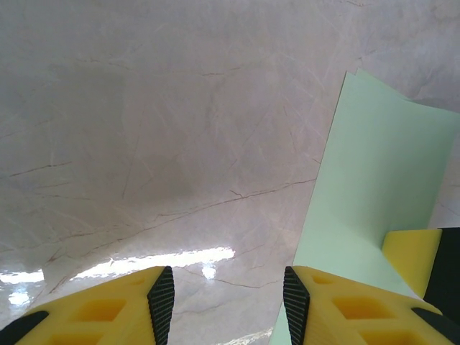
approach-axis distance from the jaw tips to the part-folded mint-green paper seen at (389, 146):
8.8 centimeters.
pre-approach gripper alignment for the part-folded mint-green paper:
Right 9.6 centimeters, up 1.4 centimeters.
